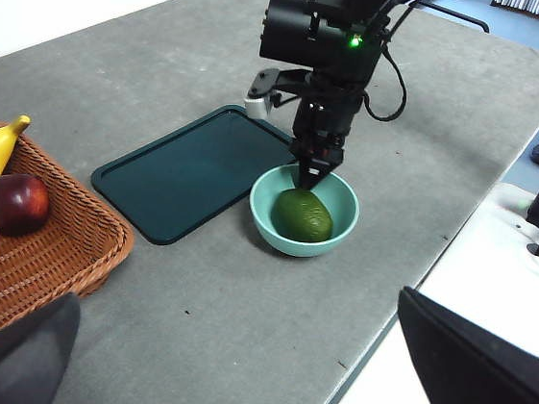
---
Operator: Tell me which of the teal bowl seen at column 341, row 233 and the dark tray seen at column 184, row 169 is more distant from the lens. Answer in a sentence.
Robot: The dark tray is deeper.
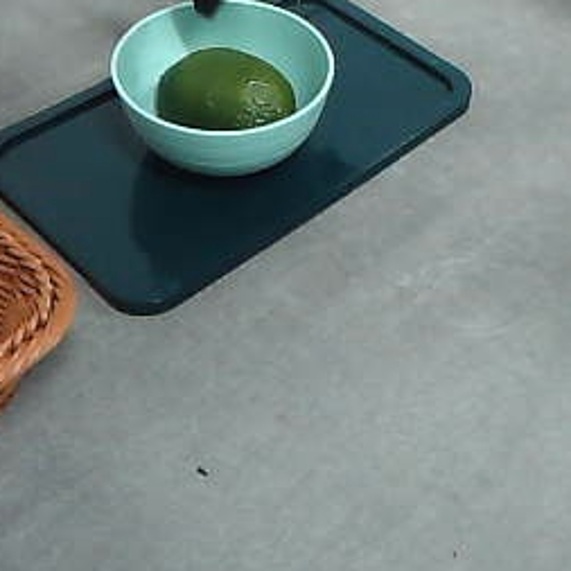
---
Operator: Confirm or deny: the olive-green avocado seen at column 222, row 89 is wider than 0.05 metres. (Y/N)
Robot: Y
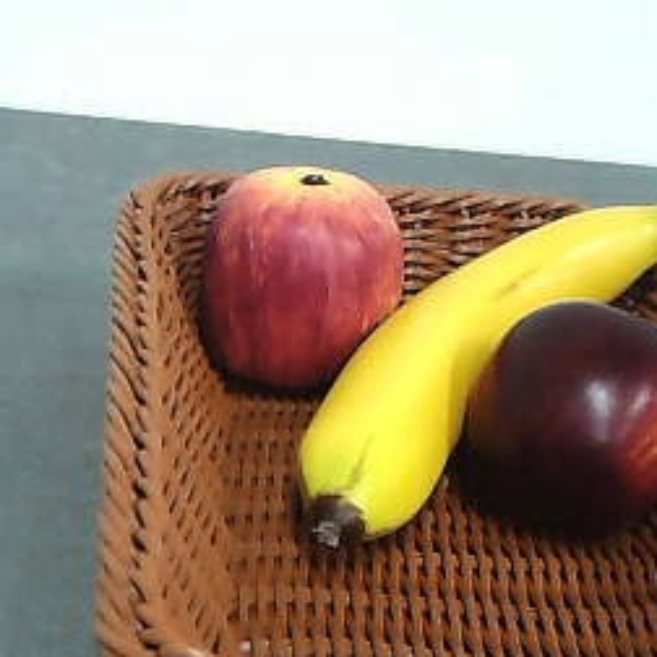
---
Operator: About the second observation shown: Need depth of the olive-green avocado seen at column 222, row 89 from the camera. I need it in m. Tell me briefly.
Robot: Roughly 0.560 metres.
